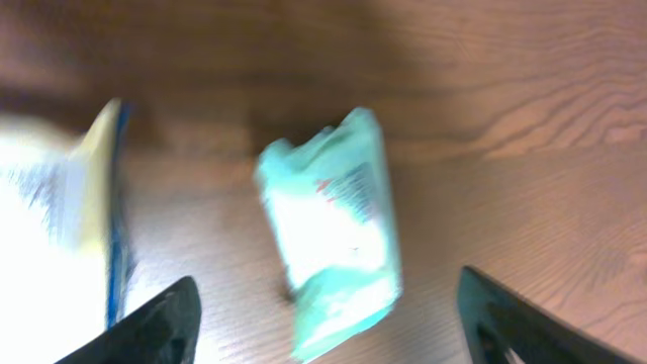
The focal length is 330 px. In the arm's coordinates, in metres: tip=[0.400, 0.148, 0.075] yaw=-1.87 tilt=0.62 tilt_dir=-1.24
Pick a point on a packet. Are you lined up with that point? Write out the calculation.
Packet: at (64, 249)
Going straight down, the gripper lands at: (237, 237)
Error right in the image ≈ -0.066 m
Error up in the image ≈ 0.012 m (measured parallel to the ground, though from here the point appears below the landing spot)
Image right, in the arm's axes = (cos(yaw), sin(yaw)) = (cos(-1.87), sin(-1.87)) = (-0.295, -0.956)
Image up, in the arm's axes = (-sin(yaw), cos(yaw)) = (0.956, -0.295)
Move = error right · image right + error up · image up = -0.066 · (-0.295, -0.956) + 0.012 · (0.956, -0.295) = (0.031, 0.060) m
Target = tip + move = (0.400, 0.148) + (0.031, 0.060) = (0.431, 0.208) m
Length of the move = √(0.031² + 0.060²) = 0.068 m
Lined up (within 0.02 m)? 0.068 ≥ 0.02, so no
